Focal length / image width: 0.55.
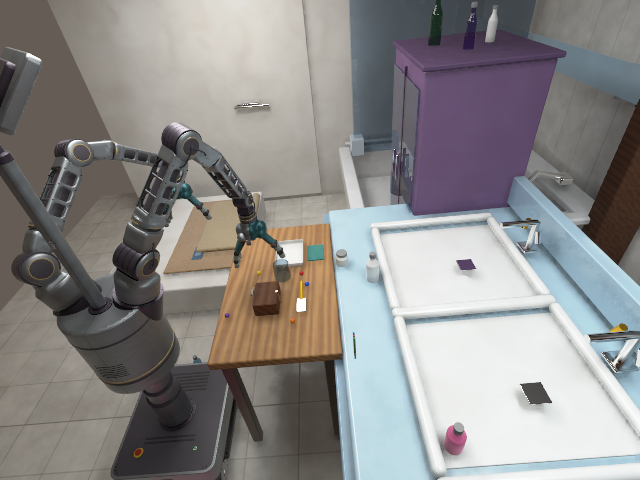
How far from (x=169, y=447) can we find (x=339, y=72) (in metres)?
3.29

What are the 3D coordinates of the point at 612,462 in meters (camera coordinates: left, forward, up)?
(-0.946, 1.159, -0.720)

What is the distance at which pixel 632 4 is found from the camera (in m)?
2.28

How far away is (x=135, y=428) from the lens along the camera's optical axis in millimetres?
1962

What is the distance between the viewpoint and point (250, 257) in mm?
2139

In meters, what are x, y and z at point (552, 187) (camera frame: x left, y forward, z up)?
(-1.811, 2.790, 0.409)

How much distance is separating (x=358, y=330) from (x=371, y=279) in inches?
12.42

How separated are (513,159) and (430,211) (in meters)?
0.56

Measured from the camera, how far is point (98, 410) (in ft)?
7.76

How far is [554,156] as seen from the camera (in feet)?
10.45

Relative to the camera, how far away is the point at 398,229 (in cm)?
224.3

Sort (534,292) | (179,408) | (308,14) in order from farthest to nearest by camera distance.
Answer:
(308,14) → (179,408) → (534,292)

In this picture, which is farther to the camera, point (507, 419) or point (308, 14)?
point (308, 14)

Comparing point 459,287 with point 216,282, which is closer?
point 459,287

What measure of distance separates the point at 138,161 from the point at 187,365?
1.29 metres

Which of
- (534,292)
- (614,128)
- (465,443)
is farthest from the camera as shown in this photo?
(614,128)

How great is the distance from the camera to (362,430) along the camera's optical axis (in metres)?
1.31

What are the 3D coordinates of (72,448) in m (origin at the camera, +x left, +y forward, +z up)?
(1.510, 2.185, -1.272)

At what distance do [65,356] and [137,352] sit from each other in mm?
1810

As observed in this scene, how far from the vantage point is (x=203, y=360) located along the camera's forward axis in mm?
2601

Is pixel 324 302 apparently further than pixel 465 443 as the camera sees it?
Yes

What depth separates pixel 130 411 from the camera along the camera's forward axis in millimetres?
2341

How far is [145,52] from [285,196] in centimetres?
196.3
